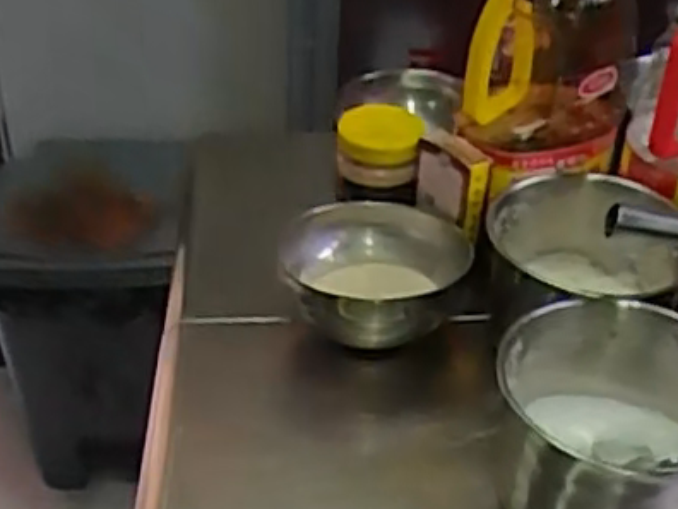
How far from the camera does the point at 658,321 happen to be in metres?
0.648

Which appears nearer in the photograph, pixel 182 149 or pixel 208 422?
pixel 208 422

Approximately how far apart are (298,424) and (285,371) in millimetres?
42

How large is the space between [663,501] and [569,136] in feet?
0.986

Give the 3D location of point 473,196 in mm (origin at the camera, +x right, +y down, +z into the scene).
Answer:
(101, -44, 769)

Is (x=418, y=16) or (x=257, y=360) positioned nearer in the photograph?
(x=257, y=360)

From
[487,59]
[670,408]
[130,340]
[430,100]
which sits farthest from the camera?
[130,340]

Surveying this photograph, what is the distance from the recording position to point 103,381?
1.442 meters

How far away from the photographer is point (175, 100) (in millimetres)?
1360

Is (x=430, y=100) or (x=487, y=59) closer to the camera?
(x=487, y=59)

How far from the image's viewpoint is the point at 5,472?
5.170 feet

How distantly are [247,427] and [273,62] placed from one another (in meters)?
0.547

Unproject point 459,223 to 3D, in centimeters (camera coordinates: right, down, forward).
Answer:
(9.4, -2.4, 79.7)

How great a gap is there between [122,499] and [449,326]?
871mm

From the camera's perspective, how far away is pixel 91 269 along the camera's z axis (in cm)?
131.0

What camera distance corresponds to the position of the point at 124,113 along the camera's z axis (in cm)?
141.1

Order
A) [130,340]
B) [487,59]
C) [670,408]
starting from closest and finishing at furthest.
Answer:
[670,408] → [487,59] → [130,340]

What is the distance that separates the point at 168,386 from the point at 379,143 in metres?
0.254

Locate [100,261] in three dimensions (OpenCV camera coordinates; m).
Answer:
(-0.301, 0.009, 1.305)

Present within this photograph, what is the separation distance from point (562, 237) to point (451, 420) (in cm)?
17.6

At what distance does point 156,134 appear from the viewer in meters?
1.391

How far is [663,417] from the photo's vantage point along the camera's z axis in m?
0.674

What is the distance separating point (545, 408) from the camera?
688 millimetres
